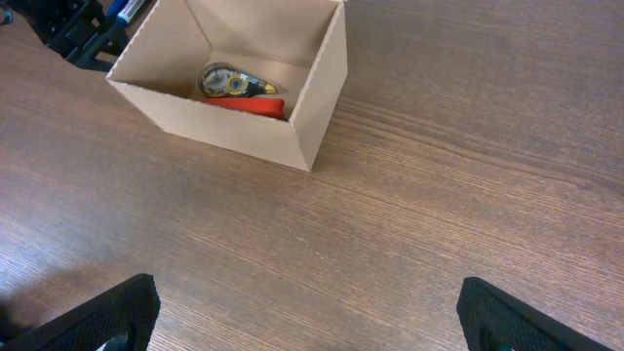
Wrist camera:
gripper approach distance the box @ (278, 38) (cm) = 31.7
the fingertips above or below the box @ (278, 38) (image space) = below
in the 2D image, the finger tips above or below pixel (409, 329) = above
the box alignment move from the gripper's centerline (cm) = left by 3.7 and up by 6.3
